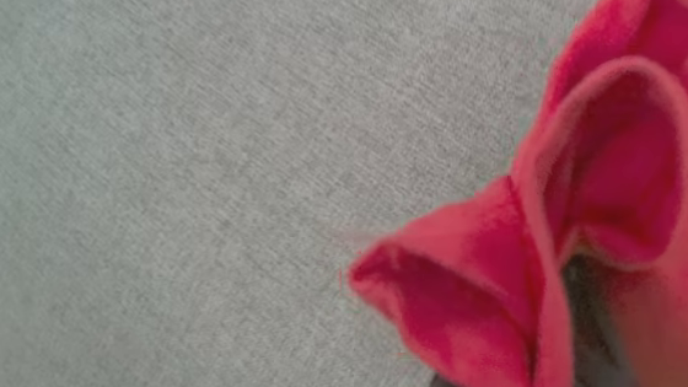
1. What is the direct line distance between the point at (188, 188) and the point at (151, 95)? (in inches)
1.3 in
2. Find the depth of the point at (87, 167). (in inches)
8.4 in
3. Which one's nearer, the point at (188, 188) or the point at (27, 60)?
the point at (188, 188)
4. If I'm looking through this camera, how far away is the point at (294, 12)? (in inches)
6.9 in
